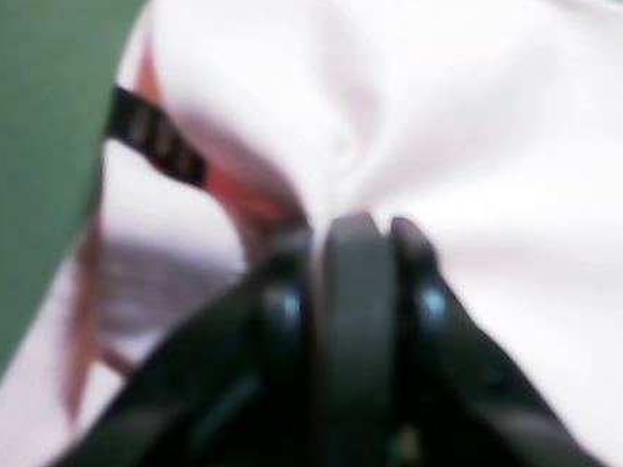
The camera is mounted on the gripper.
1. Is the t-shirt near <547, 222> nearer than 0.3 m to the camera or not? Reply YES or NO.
YES.
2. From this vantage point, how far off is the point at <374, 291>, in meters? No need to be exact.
0.10 m.
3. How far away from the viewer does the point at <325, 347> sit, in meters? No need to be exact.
0.10 m.
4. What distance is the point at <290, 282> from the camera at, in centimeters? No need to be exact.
10 cm.
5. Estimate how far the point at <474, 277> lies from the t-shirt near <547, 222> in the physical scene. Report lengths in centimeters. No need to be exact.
2 cm.
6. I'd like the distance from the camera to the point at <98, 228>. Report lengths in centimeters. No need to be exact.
16 cm.
